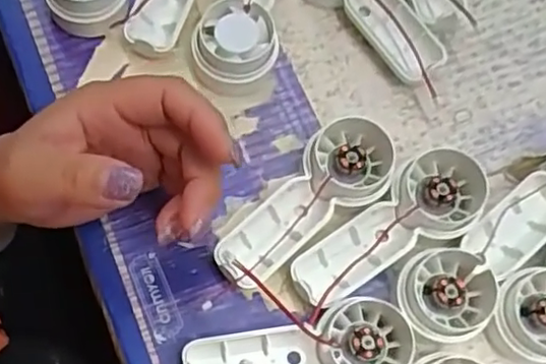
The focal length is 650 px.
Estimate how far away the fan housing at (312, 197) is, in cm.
34.4
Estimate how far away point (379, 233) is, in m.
0.33
